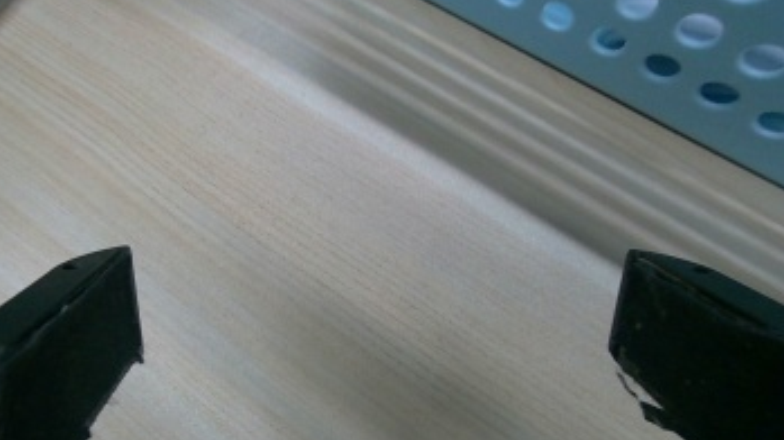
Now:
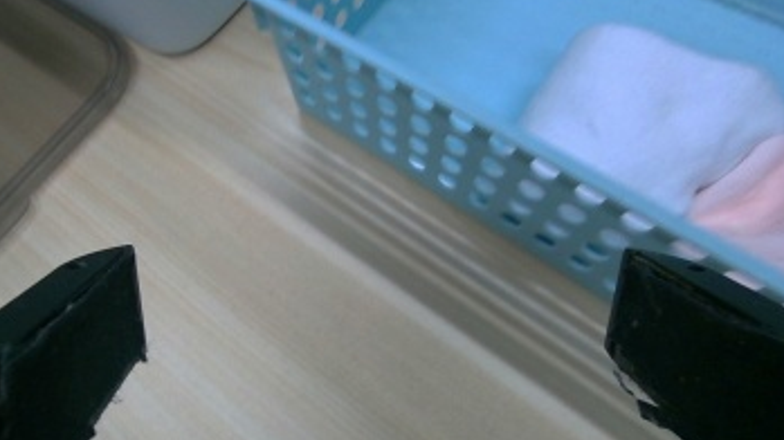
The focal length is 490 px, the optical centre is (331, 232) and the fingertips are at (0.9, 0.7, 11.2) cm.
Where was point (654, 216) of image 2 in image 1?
out of view
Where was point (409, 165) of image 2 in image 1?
[494, 0]
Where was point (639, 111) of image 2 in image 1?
out of view
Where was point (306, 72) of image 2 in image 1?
out of view
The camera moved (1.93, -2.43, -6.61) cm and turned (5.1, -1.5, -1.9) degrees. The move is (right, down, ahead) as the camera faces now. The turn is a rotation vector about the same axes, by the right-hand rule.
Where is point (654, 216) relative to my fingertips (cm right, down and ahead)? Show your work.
In image 1: out of view, so can't triangulate
Estimated depth ≈ 12.9 cm
Right of the camera = (x - centre x) · depth / focal length = (654 - 331) · 12.9 / 490 = 8.5 cm
Down from the camera = (y - centre y) · depth / focal length = (216 - 232) · 12.9 / 490 = -0.4 cm
Offset = (right, down, depth) - fingertips = (8.5, -0.4, 12.9) - (0.9, 0.7, 11.2) = (7.6, -1.1, 1.7) cm
Between the fingers? no
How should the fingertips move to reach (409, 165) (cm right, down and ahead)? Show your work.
In image 1: (494, 0)
Lens distortion: small
Corrected for the turn = (494, 0) rotated by (-5.1, 1.5, 1.9) degrees = (509, 55)
Shift in y = 55 - 165 = -110 px
Pixels from centre = 55 - 232 = -177 px
Depth = (focal length · move down - pixels from centre · move ahead) / shift = (490 · (-2.43) - (-177) · (-6.61)) / (-110) = (-1190.7 - 1169.97) / (-110) = -2360.67 / (-110) = 21.5 cm
Right of the camera = (x - centre x) · depth / focal length = (409 - 331) · 21.5 / 490 = 3.4 cm
Down from the camera = (y - centre y) · depth / focal length = (165 - 232) · 21.5 / 490 = -2.9 cm
Offset = (right, down, depth) - fingertips = (3.4, -2.9, 21.5) - (0.9, 0.7, 11.2) = (2.5, -3.6, 10.3) cm
Between the fingers? no
